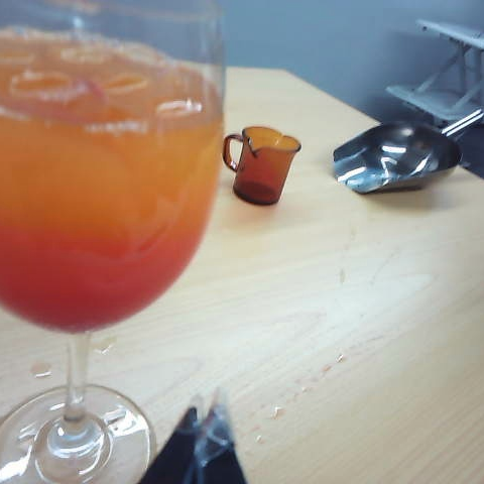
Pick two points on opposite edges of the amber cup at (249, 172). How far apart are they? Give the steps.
Physical size ≈ 7.9 cm
Edge pixels: (239, 198), (269, 127)
Size in pixels = √((269 − 239)² + (198 − 127)²) = 77 px
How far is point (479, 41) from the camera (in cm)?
257.6
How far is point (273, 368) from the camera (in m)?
0.284
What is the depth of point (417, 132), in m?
0.613
